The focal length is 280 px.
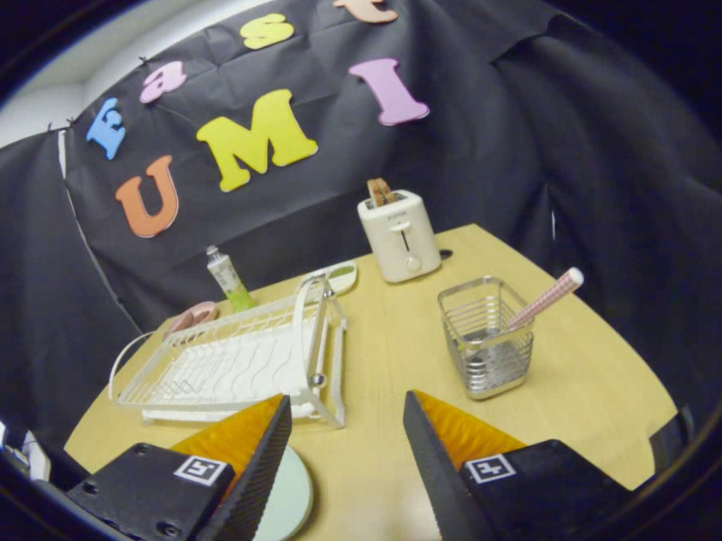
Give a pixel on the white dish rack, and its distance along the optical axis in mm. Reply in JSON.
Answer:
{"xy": [239, 368], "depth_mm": 397}

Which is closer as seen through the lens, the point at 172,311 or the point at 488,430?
the point at 488,430

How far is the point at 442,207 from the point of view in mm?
830

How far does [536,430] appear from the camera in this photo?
0.160 m

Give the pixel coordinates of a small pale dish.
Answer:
(334, 276)

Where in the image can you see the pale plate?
(287,505)

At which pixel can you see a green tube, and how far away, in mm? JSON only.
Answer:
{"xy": [227, 278], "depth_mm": 620}

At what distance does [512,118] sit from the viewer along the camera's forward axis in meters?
0.675

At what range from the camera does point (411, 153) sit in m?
0.770

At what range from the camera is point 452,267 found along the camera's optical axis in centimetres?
56.8

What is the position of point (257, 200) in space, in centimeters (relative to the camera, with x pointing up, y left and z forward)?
(26.0, 32.5, 80.5)

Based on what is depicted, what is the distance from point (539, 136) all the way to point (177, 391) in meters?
1.215

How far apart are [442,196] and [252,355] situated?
2.414ft

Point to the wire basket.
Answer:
[485, 338]

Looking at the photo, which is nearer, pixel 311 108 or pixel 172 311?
pixel 311 108

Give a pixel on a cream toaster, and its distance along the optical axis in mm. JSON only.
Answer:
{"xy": [399, 234], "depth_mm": 505}

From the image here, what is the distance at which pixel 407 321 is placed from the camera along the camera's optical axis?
414mm

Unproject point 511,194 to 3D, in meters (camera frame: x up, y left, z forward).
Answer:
(0.306, -0.513, 0.803)

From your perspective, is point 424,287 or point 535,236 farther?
point 535,236

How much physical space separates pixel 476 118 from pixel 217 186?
886mm

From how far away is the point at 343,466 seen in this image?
0.617 feet

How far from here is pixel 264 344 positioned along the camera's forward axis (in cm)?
45.8

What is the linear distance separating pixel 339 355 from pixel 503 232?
774 millimetres
